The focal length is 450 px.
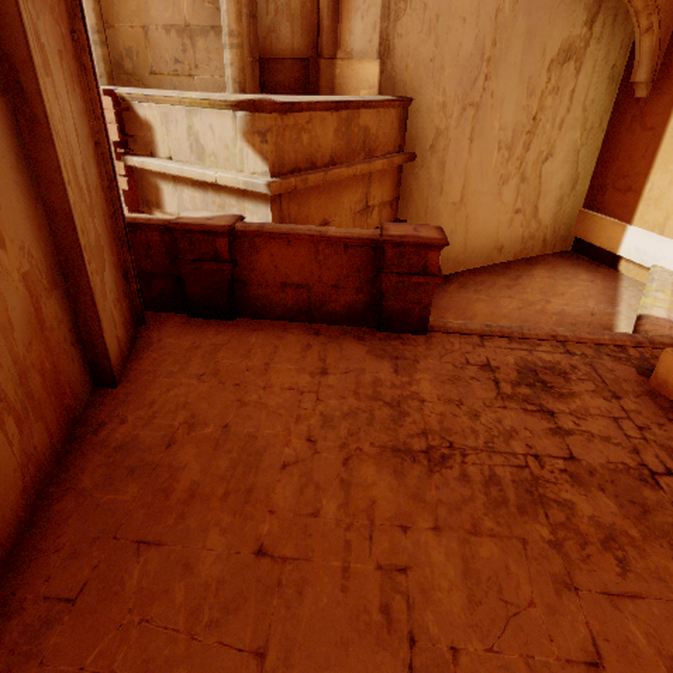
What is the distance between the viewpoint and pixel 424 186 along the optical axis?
350 inches

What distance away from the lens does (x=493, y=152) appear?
8.80 metres

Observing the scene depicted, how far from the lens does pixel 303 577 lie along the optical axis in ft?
8.95

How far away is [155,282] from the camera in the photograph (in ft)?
18.2

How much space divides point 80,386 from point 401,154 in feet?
21.7

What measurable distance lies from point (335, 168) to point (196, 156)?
2.00m

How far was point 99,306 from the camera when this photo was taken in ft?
13.0

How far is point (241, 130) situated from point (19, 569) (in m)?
5.14

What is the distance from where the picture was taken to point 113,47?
25.6ft

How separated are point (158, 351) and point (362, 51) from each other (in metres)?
6.00

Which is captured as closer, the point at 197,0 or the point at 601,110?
the point at 197,0

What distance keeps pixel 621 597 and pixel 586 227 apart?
8635 mm

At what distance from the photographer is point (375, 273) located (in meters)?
5.24

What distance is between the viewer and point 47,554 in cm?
279

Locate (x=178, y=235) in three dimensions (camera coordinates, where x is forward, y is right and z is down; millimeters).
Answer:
(5113, -1803, -1140)

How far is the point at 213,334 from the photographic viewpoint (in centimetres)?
529

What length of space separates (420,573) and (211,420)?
213 centimetres

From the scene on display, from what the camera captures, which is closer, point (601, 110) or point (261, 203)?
point (261, 203)

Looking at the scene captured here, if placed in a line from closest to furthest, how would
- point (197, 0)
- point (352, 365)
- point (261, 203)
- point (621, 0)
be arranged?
1. point (352, 365)
2. point (261, 203)
3. point (197, 0)
4. point (621, 0)

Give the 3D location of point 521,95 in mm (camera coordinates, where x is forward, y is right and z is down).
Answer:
(8376, 3387, -4419)

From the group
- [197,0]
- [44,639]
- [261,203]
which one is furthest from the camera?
[197,0]

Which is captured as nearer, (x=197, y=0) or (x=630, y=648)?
(x=630, y=648)

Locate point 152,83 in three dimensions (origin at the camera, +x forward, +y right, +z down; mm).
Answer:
(7988, -3251, -4458)
